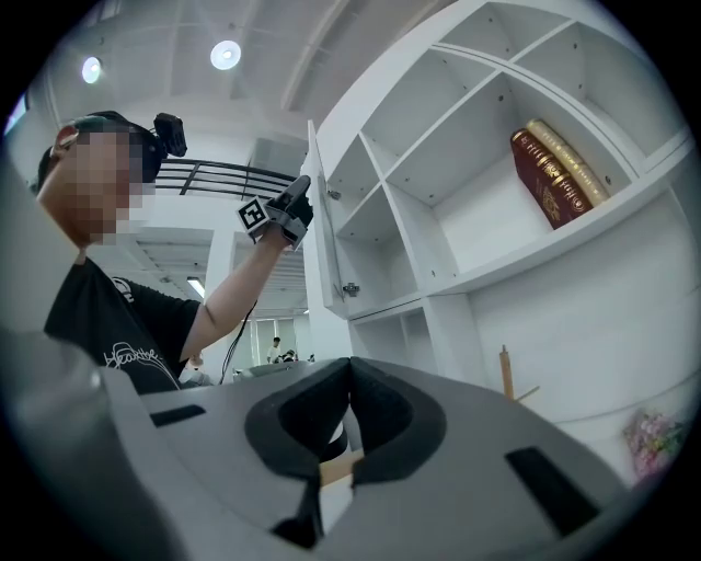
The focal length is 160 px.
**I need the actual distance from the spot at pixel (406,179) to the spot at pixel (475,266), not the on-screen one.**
12.4 inches.

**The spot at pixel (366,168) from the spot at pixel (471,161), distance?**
18.0 inches.

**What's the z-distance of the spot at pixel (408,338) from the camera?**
23.0 inches.

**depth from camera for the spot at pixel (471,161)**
13.2 inches.

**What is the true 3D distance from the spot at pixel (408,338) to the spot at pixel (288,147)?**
158.4 inches.

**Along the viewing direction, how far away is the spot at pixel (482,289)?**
15.3 inches.

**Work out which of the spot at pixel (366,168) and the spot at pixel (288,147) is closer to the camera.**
The spot at pixel (366,168).

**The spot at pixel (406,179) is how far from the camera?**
15.8 inches.

